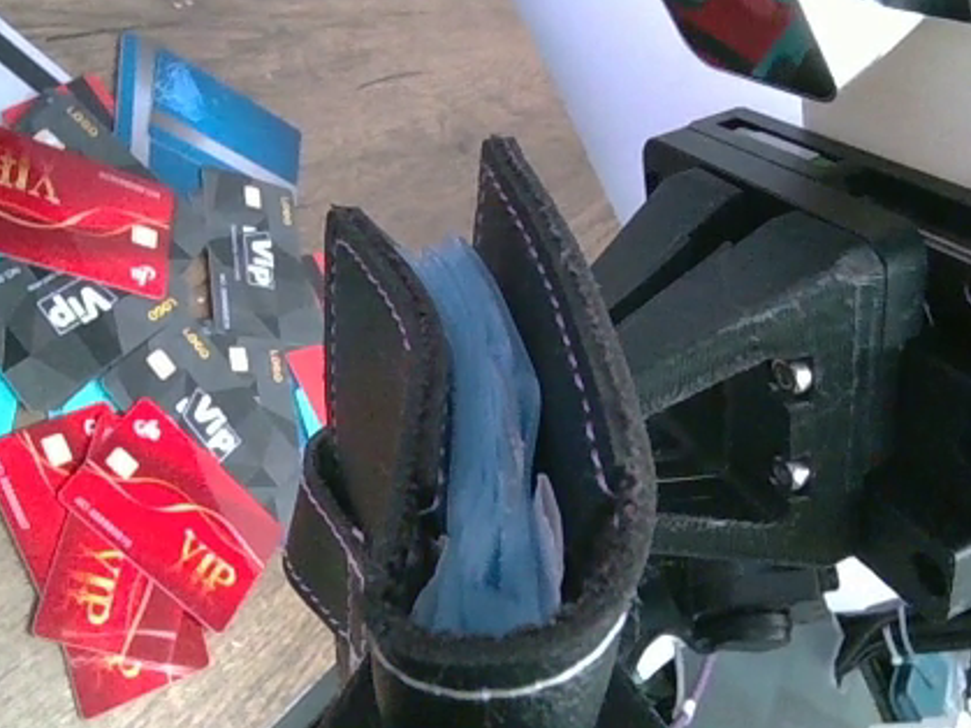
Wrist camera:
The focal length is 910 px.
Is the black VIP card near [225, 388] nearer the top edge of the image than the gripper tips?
yes
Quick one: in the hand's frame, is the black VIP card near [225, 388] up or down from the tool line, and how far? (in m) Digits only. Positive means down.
0.114
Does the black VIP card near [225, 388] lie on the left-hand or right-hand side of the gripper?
left
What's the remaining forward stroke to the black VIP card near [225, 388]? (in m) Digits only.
0.282
